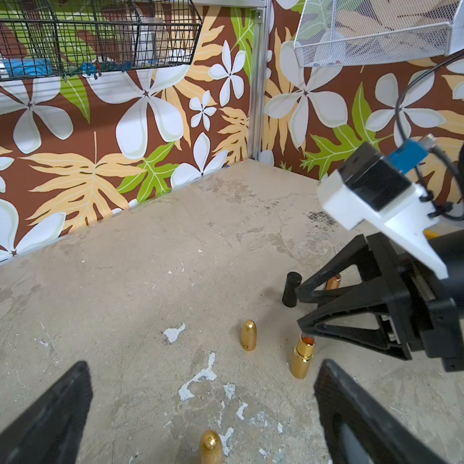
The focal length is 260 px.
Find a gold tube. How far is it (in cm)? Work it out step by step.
Pixel: (249, 326)
Edges: (248, 319), (248, 350)
Span in pixels = 350 - 319 = 31 px
Physical span ≈ 4.0 cm
Depth = focal length × physical span / span in pixels = 260 × 4.0 / 31 = 33.5 cm
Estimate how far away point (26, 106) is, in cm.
45.2
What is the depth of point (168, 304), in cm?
38.7
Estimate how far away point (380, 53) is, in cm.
53.4
